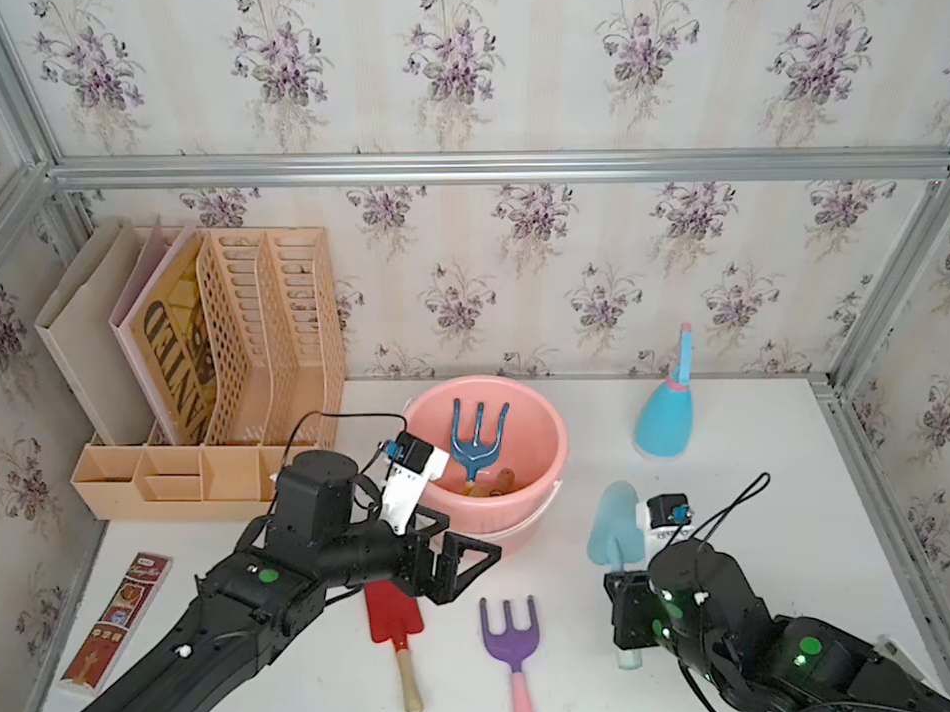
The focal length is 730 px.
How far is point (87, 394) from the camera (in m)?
0.936
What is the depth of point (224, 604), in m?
0.554
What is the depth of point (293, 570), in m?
0.605
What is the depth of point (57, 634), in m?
0.986
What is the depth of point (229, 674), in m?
0.529
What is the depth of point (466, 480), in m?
1.001
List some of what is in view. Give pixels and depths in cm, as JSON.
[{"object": "beige folder", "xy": [76, 325], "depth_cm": 86.9}, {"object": "purple fork pink handle", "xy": [511, 645], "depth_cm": 91.5}, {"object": "yellow vintage magazine", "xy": [171, 338], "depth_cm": 96.9}, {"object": "aluminium frame", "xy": [903, 509], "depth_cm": 112.8}]
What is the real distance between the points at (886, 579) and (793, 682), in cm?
57.3
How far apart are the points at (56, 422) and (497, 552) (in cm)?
67.3
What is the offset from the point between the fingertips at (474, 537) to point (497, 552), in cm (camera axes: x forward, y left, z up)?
-4.5, -2.3, -0.9
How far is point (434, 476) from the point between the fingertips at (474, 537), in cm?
10.1
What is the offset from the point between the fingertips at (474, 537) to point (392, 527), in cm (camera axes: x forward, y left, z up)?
-7.2, 7.8, 1.8
